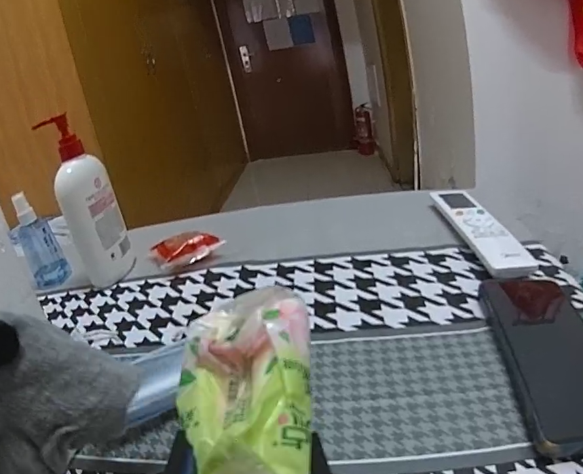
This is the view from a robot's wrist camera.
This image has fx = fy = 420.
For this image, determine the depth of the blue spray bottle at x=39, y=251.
Maybe 45.4 centimetres.

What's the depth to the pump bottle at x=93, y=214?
Maybe 40.2 centimetres.

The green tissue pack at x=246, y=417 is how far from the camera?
Looks like 10.0 centimetres.

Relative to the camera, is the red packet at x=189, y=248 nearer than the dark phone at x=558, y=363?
no

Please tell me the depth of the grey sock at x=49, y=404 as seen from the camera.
Roughly 15.4 centimetres from the viewpoint.

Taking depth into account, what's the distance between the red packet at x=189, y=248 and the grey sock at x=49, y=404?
Straight line: 27.8 centimetres.

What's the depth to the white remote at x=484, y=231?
The camera is 37.7 centimetres from the white remote at x=484, y=231.

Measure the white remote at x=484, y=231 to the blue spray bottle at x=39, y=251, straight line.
About 50.5 centimetres apart.

